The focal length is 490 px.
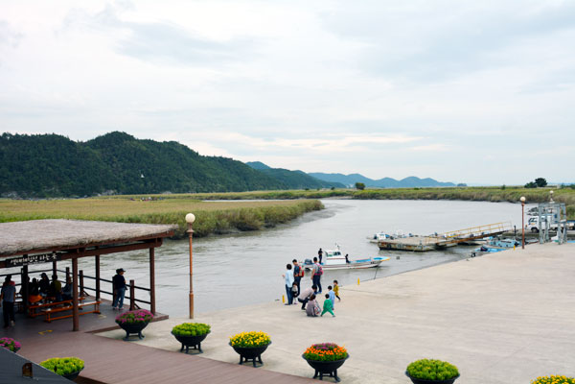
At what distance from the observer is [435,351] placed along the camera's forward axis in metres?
13.3

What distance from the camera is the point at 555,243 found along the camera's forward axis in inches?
1634

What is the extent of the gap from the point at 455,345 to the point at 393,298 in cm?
775

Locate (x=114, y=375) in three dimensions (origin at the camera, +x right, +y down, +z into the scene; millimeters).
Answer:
(-3880, 4116, 10906)

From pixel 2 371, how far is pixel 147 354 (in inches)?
320

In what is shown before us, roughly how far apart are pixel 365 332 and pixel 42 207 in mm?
70164

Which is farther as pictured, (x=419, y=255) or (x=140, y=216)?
(x=140, y=216)

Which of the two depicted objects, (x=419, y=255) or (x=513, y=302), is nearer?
(x=513, y=302)

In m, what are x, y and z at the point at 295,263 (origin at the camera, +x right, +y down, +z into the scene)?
(0.35, 3.11, 21.19)

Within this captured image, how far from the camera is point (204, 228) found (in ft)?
198

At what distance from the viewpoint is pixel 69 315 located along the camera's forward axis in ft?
54.9

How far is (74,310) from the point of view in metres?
15.0

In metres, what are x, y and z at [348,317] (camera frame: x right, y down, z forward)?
(2.24, 4.61, 17.94)

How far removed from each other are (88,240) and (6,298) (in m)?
3.27

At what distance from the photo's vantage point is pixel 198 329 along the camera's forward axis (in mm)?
12922

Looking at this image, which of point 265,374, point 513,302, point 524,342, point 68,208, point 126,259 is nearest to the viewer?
point 265,374

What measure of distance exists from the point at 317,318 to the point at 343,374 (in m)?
6.43

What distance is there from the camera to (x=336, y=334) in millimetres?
15406

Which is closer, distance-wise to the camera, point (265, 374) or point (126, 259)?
point (265, 374)

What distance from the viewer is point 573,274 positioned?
1051 inches

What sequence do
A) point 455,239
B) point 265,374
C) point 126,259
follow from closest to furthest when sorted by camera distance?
1. point 265,374
2. point 126,259
3. point 455,239

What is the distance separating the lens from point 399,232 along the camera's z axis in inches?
2287

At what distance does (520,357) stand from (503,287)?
11823mm
